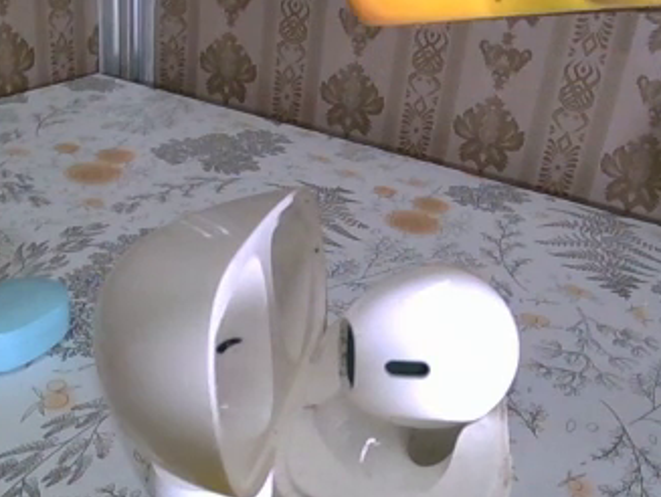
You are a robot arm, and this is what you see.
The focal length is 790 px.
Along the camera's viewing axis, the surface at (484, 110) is 727mm out.
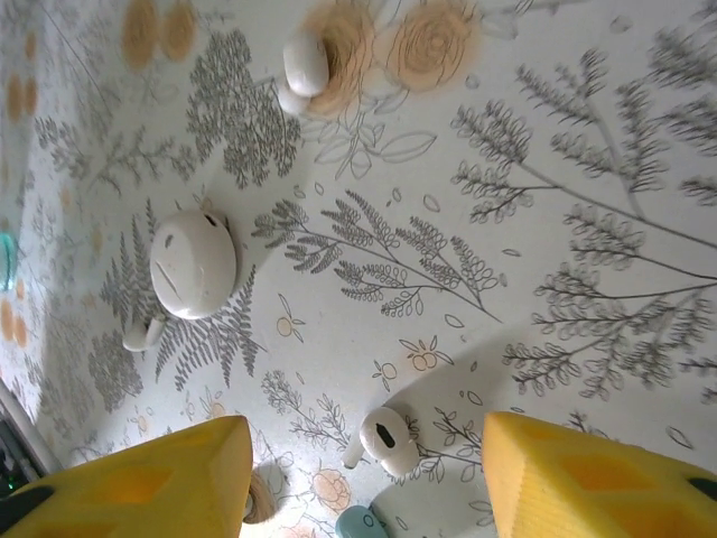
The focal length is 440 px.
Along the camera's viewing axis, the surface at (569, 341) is 114mm out.
